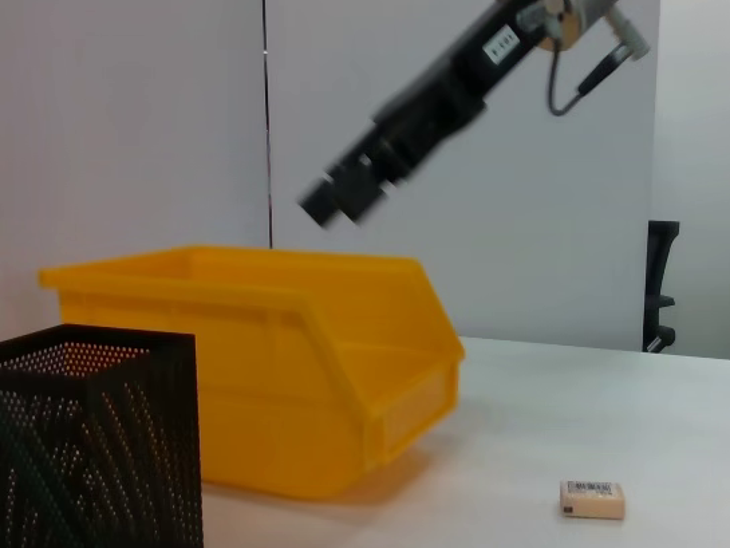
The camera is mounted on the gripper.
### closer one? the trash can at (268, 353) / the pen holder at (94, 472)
The pen holder.

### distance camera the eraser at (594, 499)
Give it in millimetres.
433 mm.

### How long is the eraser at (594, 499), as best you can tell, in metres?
0.033 m.

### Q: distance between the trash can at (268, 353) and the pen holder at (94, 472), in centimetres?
12.7 cm.

